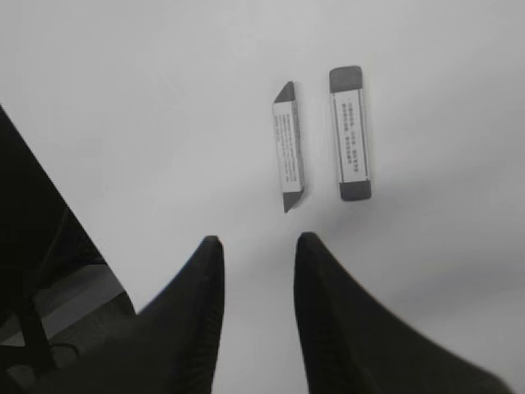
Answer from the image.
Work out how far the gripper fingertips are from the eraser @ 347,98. ~4.1 inches
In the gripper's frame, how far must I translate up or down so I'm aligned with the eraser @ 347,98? up by 1.2 inches
